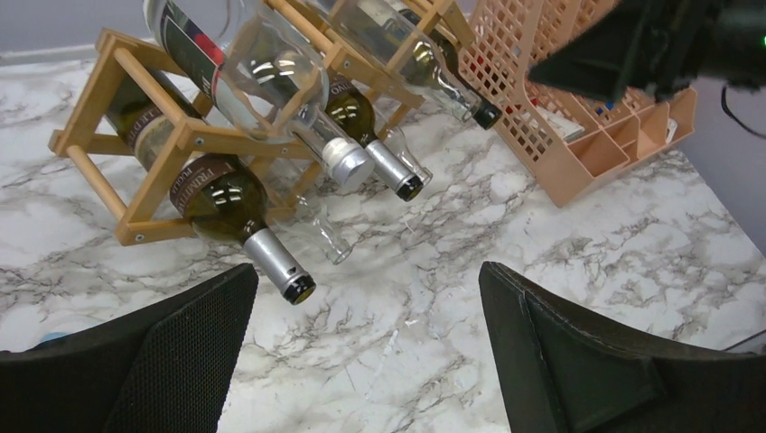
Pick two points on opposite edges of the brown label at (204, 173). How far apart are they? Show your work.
Actual size ≈ 6.2 cm
Edge pixels: (171, 203), (225, 155)
Apparent size = √((225 − 171)² + (203 − 155)²) = 72 px
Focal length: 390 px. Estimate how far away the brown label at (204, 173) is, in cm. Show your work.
Depth = focal length × actual size / apparent size = 390 × 6.2 / 72 = 33.6 cm
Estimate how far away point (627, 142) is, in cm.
64.0
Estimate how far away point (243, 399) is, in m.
0.426
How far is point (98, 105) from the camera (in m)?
0.347
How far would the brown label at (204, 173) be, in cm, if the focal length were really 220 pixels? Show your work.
Depth = focal length × actual size / apparent size = 220 × 6.2 / 72 = 18.9 cm
